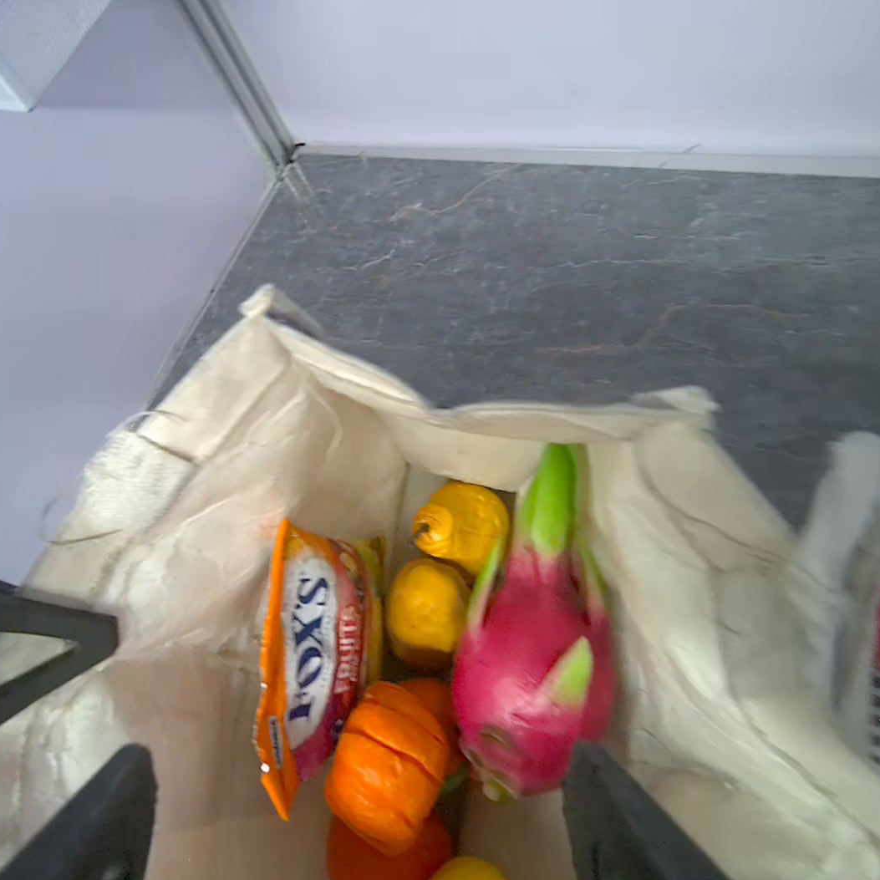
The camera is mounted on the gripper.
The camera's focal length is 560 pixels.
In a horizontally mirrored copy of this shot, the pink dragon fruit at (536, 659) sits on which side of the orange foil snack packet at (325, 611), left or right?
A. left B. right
A. left

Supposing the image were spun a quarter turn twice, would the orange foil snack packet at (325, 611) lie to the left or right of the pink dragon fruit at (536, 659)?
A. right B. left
A. right

